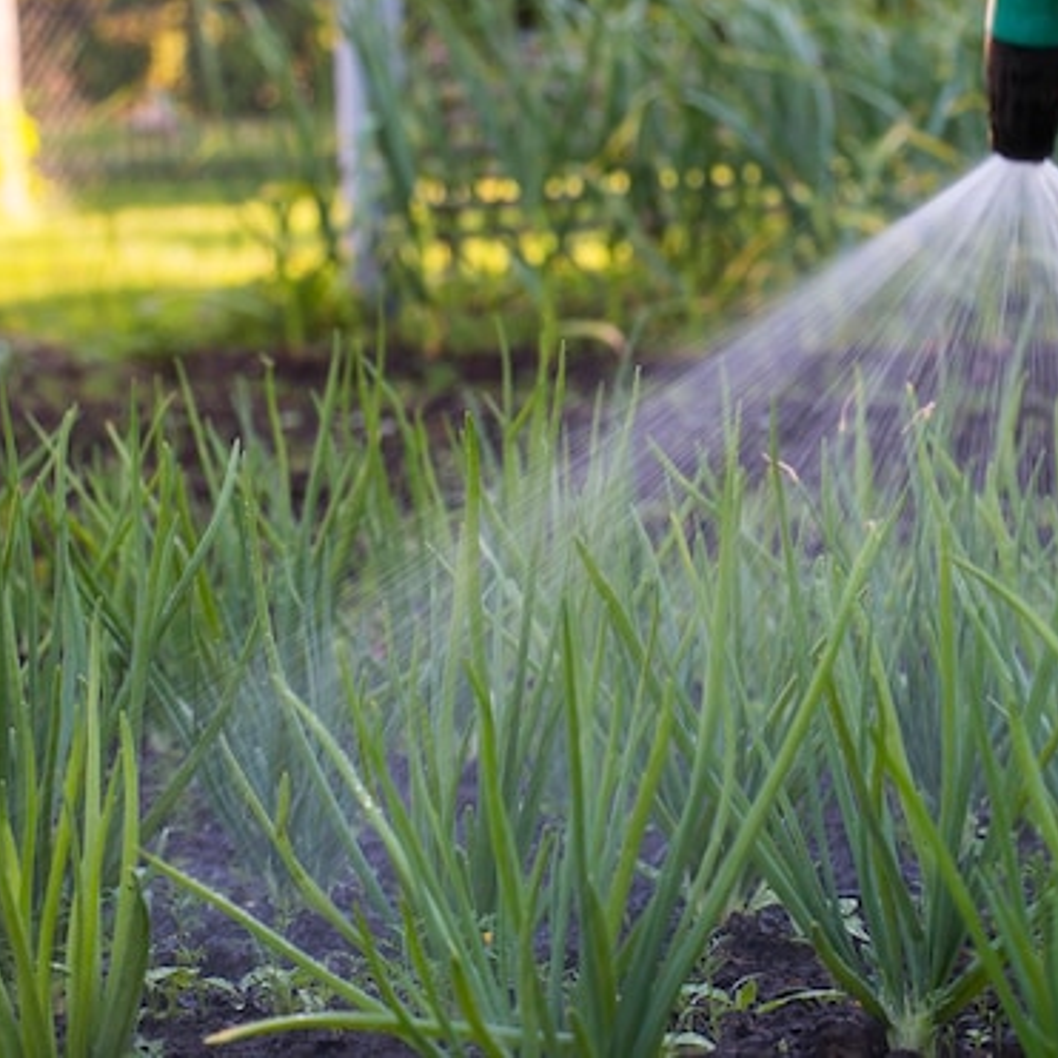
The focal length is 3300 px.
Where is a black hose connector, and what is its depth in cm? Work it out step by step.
Pixel: (1028, 95)
Edge pixels: (1019, 158), (1036, 47)
Span in the image = sqrt((1036 - 1019)^2 + (158 - 47)^2) = 112 px
Physical span: about 4.2 cm
Depth = focal length * physical span / span in the image = 3300 * 4.2 / 112 = 123.8 cm
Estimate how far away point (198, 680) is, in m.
1.238
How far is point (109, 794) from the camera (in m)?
1.041
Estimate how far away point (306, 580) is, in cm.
125.3
